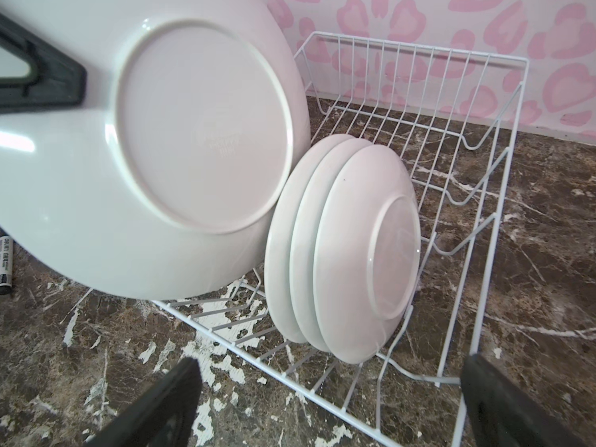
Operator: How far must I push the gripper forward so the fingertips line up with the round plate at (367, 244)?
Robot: 11.6 centimetres
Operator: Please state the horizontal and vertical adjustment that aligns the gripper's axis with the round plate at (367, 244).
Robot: right 3.2 centimetres, down 2.4 centimetres
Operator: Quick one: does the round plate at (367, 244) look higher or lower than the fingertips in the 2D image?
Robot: higher
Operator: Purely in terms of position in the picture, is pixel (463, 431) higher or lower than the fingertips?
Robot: lower
